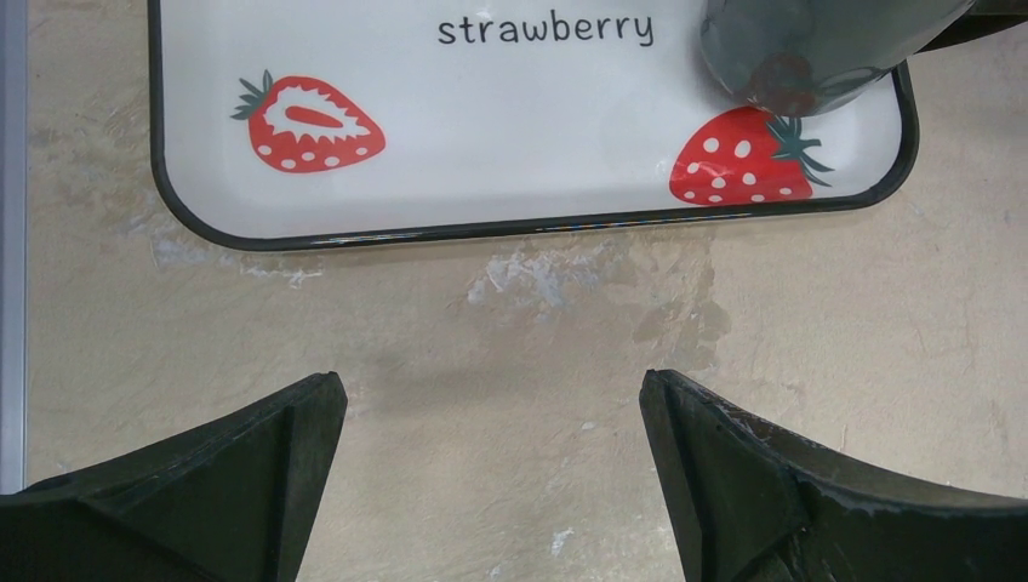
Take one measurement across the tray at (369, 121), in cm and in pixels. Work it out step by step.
True size ≈ 35.3 cm
Opposite edges: (152, 125), (917, 125)
Size in the image = 917 − 152 = 765 px
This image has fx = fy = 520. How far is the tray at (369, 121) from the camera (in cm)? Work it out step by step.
Distance from the camera = focal length × true size ÷ size in the image = 520 × 35.3 ÷ 765 = 24.0 cm
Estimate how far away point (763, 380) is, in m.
0.250
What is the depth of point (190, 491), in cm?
8.1
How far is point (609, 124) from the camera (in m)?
0.253
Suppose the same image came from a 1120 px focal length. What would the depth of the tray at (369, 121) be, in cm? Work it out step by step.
Distance from the camera = focal length × true size ÷ size in the image = 1120 × 35.3 ÷ 765 = 51.7 cm
